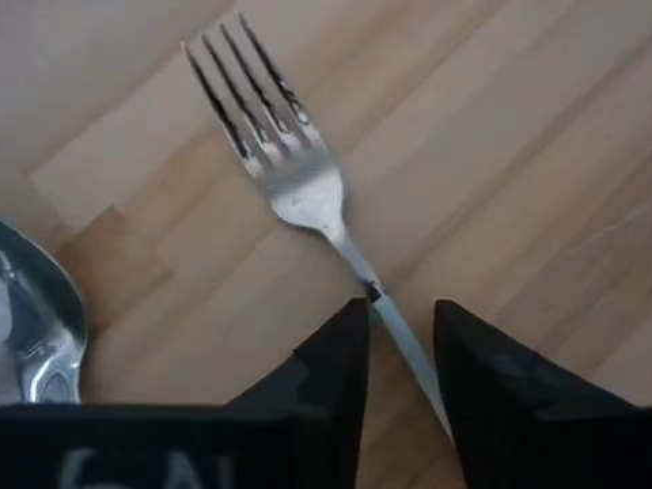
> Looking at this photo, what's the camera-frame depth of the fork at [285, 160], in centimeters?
11.0 cm
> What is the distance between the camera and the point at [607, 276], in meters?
0.100 m
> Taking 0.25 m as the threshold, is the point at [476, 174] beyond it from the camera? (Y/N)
N
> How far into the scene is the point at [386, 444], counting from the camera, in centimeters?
9.7 cm
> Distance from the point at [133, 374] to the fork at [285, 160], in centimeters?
6.1 cm
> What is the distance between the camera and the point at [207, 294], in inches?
4.2 in
